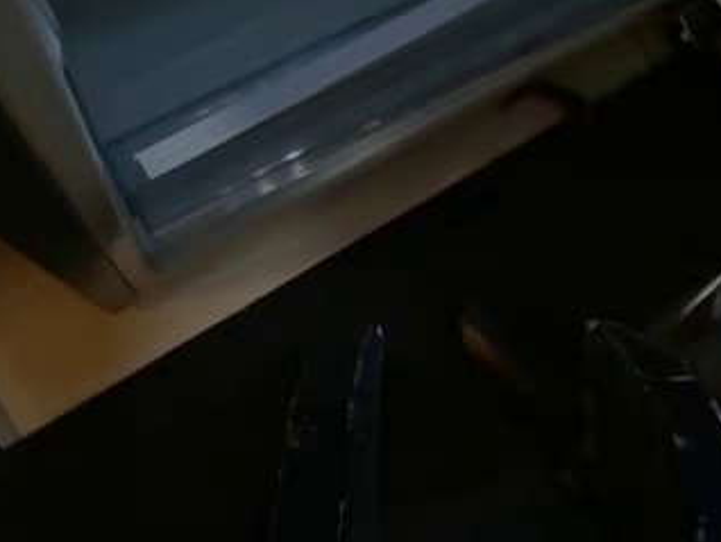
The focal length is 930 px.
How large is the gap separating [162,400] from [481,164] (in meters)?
0.31

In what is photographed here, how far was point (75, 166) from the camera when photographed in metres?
0.34

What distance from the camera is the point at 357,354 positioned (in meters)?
0.09

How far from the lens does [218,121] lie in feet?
1.38

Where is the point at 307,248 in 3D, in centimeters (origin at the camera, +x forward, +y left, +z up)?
(72.6, 4.0, 1.7)

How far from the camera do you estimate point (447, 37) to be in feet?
1.59

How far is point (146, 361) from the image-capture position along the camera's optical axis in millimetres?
697

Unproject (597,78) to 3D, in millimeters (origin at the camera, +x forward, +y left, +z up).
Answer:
(775, -202, 164)

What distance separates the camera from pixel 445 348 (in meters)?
0.73

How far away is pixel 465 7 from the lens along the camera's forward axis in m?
0.45

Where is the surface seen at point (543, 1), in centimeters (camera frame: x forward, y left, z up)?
(52.4, -10.5, 15.5)

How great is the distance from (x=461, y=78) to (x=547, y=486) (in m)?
0.32

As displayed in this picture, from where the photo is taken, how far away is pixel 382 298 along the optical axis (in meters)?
0.73

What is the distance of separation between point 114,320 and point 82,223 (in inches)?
11.59

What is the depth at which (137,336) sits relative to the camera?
0.70 m
